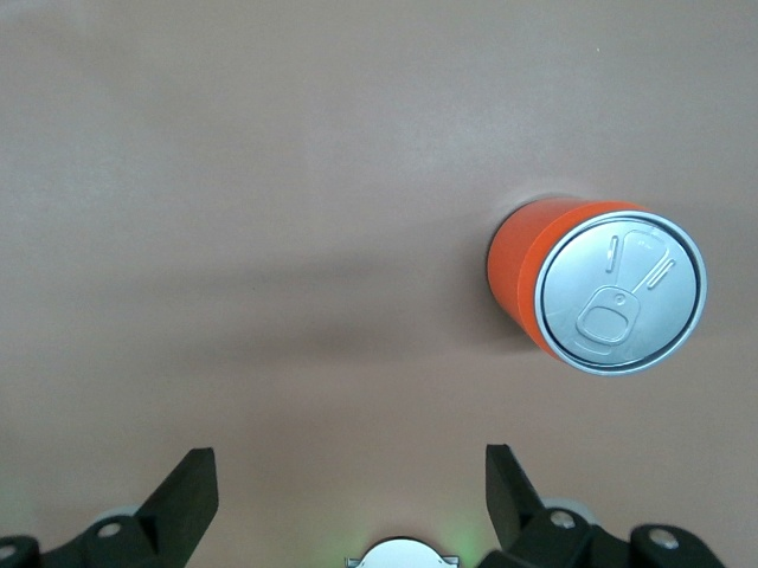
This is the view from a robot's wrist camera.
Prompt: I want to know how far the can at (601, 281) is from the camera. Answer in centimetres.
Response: The can at (601, 281) sits about 44.3 centimetres away.

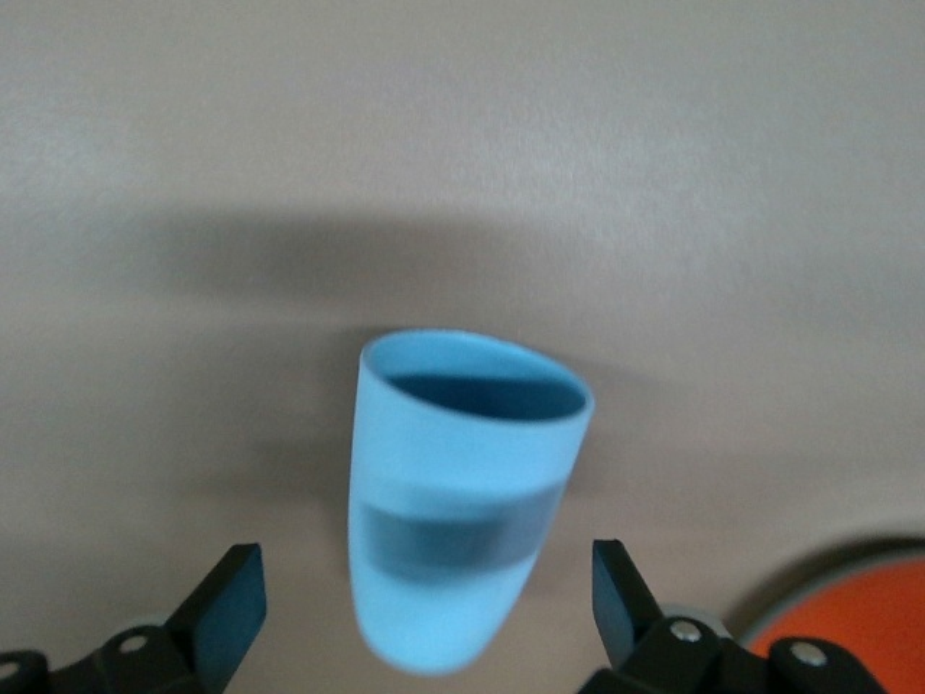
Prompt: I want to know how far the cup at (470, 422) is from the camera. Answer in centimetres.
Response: The cup at (470, 422) sits about 15.2 centimetres away.

